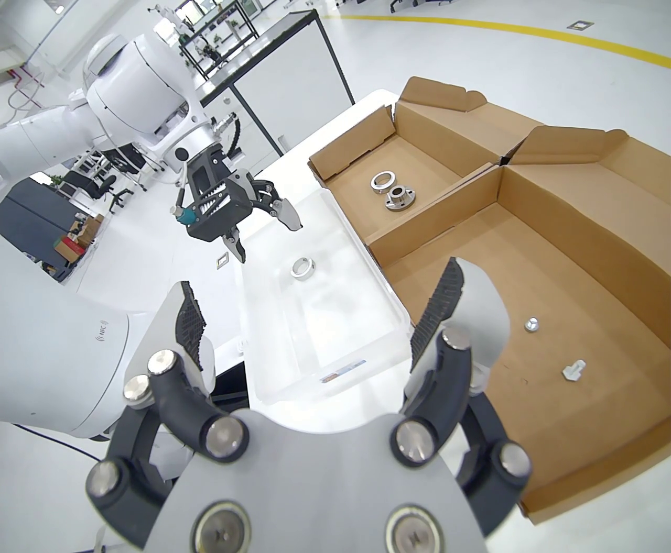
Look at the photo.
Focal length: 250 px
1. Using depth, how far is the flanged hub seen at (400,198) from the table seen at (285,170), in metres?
0.42
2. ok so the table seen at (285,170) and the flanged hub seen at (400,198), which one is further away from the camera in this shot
table
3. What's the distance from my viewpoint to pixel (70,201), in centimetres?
393
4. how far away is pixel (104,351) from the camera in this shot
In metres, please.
0.39
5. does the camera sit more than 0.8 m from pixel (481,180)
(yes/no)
no
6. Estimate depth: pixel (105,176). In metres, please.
4.49
